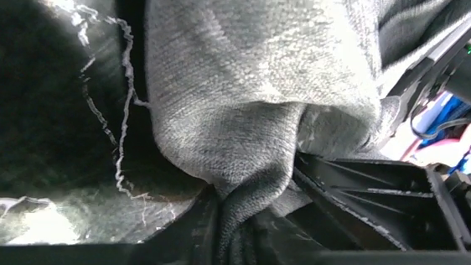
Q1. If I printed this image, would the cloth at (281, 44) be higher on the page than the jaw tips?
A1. yes

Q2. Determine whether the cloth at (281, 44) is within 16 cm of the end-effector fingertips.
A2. yes

